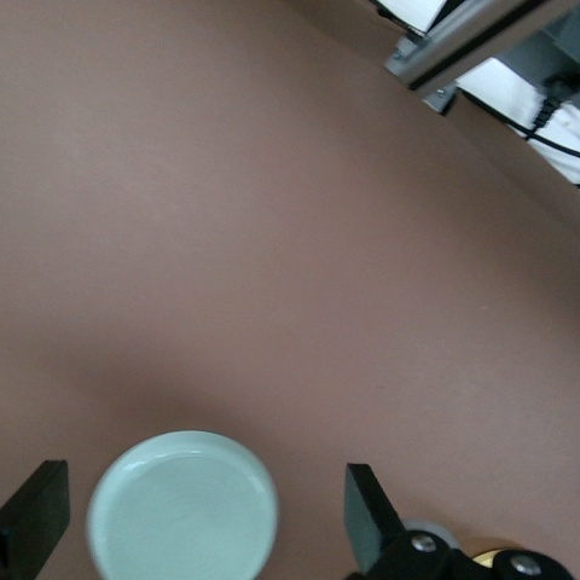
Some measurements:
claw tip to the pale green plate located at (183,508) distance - 31 cm
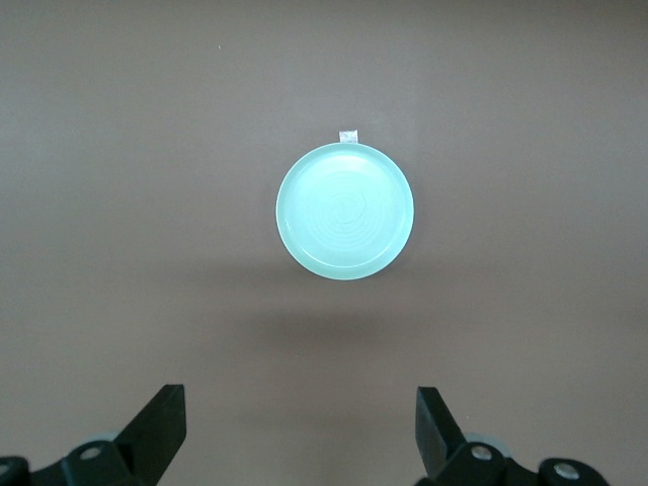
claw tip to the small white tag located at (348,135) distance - 42 cm
